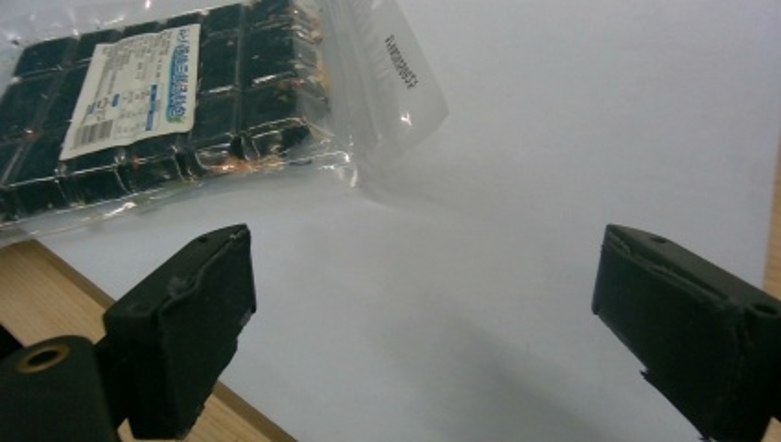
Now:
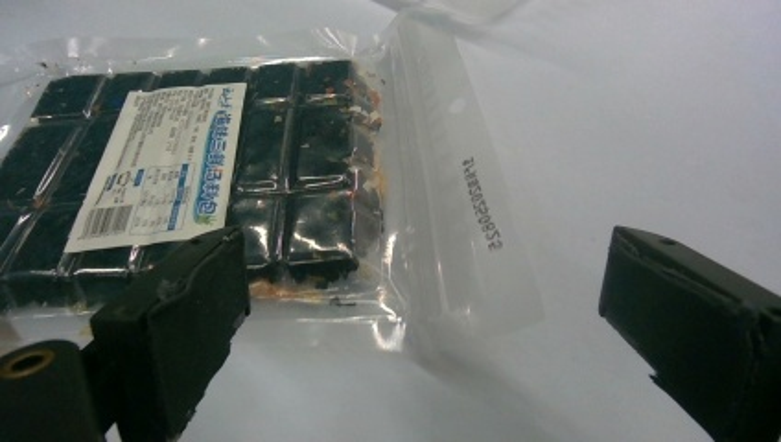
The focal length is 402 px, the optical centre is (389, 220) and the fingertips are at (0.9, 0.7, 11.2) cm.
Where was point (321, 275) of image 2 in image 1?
[279, 143]
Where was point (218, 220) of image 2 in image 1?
[188, 118]
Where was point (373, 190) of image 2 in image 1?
[317, 83]
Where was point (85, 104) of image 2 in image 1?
[59, 60]
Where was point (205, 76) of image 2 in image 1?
[162, 25]
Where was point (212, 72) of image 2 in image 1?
[168, 21]
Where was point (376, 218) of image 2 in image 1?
[322, 102]
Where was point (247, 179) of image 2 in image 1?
[209, 87]
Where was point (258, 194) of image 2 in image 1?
[219, 95]
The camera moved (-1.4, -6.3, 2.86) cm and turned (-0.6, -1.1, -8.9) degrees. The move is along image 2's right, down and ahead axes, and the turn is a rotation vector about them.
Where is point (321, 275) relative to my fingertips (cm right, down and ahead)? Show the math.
Match in image 1: (279, 143)
Lens distortion: small
Corrected for the turn = (279, 143) rotated by (0.6, 1.1, 8.9) degrees = (300, 124)
Disparity in y = 124 - 275 = -151 px
Pixels from centre = 124 - 220 = -96 px
Depth = (focal length * move down - pixels from centre * move ahead) / disparity = (402 * (-6.3) - (-96) * 2.86) / (-151) = (-2532.6 - (-274.56)) / (-151) = -2258.04 / (-151) = 15.0 cm
Right of the camera = (x - centre x) * depth / focal length = (321 - 389) * 15.0 / 402 = -2.5 cm
Down from the camera = (y - centre y) * depth / focal length = (275 - 220) * 15.0 / 402 = 2.1 cm
From the fingertips = (right, down, depth) - fingertips = (-2.5, 2.1, 15.0) - (0.9, 0.7, 11.2) = (-3.4, 1.4, 3.8) cm
Between the fingers? no
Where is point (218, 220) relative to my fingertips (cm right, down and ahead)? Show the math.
Match in image 1: (188, 118)
Lens distortion: small
Corrected for the turn = (188, 118) rotated by (0.6, 1.1, 8.9) degrees = (215, 85)
Disparity in y = 85 - 220 = -135 px
Pixels from centre = 85 - 220 = -135 px
Depth = (focal length * move down - pixels from centre * move ahead) / disparity = (402 * (-6.3) - (-135) * 2.86) / (-135) = (-2532.6 - (-386.1)) / (-135) = -2146.5 / (-135) = 15.9 cm
Right of the camera = (x - centre x) * depth / focal length = (218 - 389) * 15.9 / 402 = -6.8 cm
Down from the camera = (y - centre y) * depth / focal length = (220 - 220) * 15.9 / 402 = 0.0 cm
From the fingertips = (right, down, depth) - fingertips = (-6.8, 0.0, 15.9) - (0.9, 0.7, 11.2) = (-7.7, -0.7, 4.7) cm
Between the fingers? no
